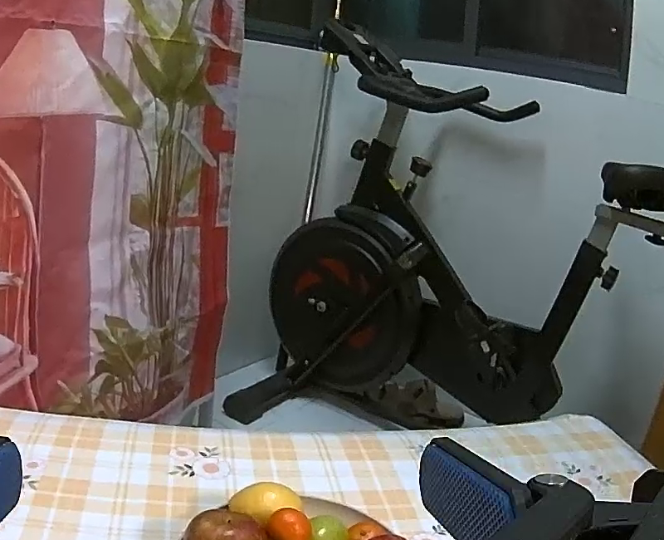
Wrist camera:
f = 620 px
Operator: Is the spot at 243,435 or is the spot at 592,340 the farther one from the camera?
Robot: the spot at 592,340
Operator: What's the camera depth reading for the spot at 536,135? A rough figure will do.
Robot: about 1.6 metres
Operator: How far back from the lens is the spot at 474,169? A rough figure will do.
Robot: about 1.7 metres
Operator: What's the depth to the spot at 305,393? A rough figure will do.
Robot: about 1.8 metres
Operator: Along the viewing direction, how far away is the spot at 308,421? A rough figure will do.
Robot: about 1.7 metres
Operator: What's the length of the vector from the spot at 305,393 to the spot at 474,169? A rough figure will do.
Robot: about 0.8 metres
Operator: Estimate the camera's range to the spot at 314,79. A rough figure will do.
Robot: about 1.9 metres
